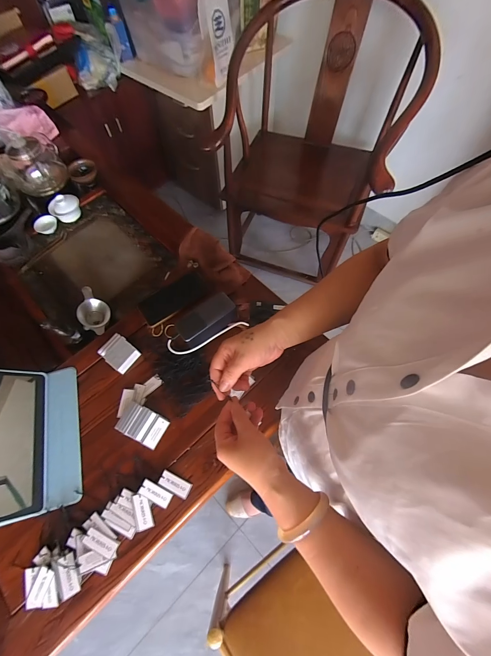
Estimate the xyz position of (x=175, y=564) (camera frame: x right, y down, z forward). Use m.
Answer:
(-0.283, 0.948, 1.049)

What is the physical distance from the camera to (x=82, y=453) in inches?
20.14

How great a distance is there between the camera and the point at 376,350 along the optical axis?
0.741 ft

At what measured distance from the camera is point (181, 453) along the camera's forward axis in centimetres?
51.0

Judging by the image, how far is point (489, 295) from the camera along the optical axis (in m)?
0.18

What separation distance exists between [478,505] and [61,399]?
654 mm

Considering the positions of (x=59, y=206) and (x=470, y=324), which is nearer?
(x=470, y=324)

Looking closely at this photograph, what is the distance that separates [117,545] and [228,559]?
798 mm

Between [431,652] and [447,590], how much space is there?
0.07 meters

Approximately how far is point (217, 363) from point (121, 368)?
29.2 cm

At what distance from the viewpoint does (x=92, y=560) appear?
0.43m

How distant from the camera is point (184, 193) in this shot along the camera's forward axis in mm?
1775

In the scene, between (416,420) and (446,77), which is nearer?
(416,420)

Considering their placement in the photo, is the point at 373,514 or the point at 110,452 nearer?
the point at 373,514

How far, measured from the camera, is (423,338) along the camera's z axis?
200 mm

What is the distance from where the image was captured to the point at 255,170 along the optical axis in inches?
49.49

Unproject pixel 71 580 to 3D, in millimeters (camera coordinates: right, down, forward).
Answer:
(-291, 421, 424)

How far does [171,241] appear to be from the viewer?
2.506ft

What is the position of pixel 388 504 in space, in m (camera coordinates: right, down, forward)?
(0.094, 0.118, 0.186)

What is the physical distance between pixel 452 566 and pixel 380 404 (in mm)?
93

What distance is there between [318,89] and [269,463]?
1428mm

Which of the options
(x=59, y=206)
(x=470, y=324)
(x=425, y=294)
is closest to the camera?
(x=470, y=324)

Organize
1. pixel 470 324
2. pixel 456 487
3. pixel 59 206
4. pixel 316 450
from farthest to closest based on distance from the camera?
pixel 59 206, pixel 316 450, pixel 470 324, pixel 456 487
